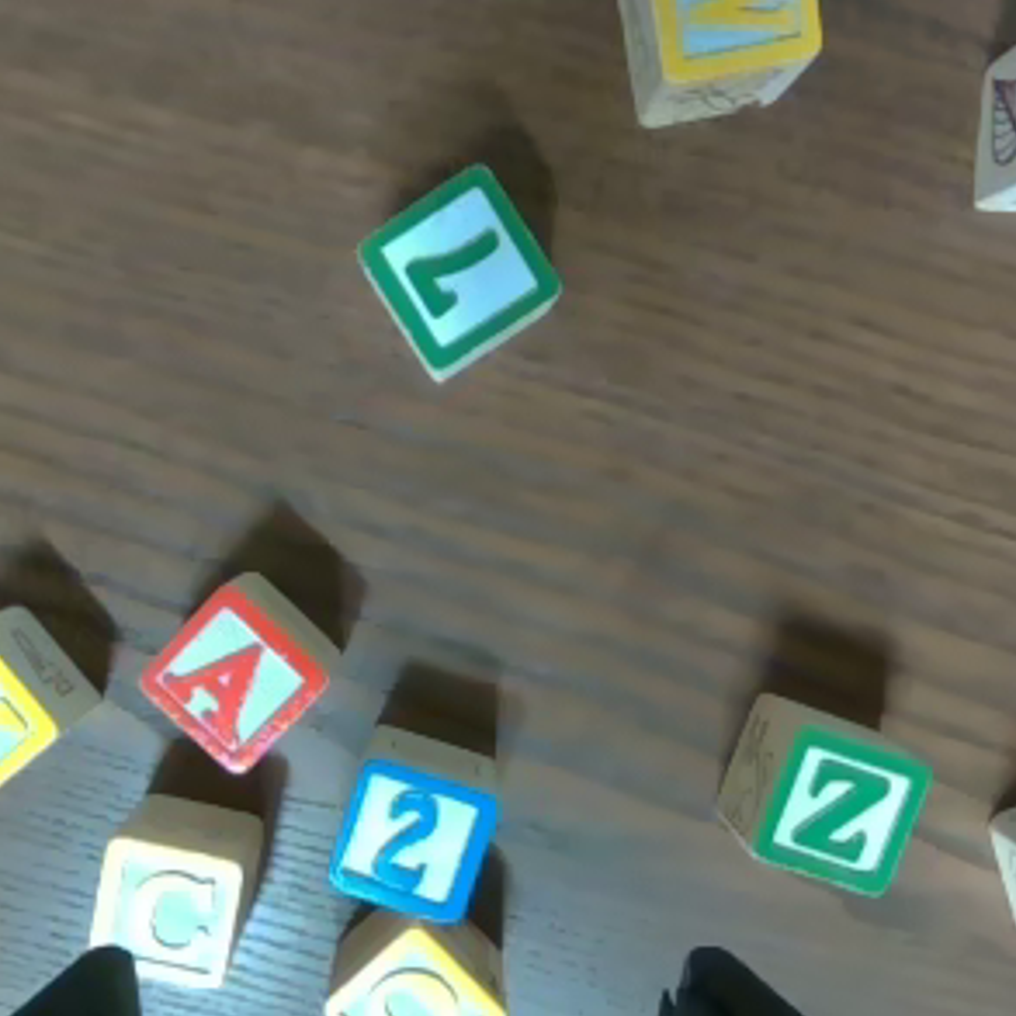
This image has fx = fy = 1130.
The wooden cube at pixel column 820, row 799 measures 4 cm across.
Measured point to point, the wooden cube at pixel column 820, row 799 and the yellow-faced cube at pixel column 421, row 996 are 9 cm apart.
